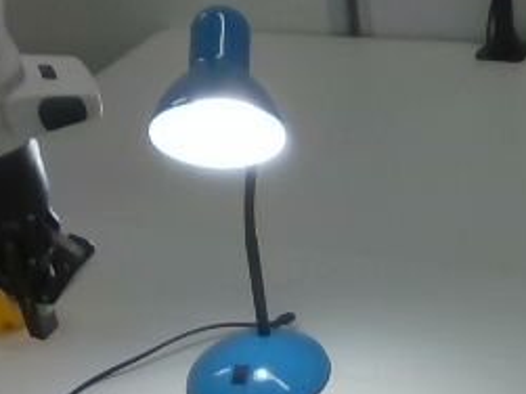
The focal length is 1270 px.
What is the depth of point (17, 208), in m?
0.90
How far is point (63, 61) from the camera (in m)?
0.90
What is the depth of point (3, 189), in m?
0.89
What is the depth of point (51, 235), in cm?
92.6
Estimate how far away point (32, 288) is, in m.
0.96
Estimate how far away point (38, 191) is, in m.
0.91
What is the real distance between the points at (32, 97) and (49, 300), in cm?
17.1
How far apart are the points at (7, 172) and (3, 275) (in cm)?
10.5
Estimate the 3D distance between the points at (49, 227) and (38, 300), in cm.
7.4
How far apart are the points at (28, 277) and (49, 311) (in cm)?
4.4
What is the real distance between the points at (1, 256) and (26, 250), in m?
0.03
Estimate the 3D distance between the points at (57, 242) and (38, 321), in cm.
9.1
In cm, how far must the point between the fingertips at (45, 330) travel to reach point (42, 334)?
1.2
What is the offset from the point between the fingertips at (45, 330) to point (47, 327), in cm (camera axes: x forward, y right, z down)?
-1.6, 0.6, -0.2
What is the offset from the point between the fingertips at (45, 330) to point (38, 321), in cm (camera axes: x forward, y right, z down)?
-2.0, 0.0, -0.7
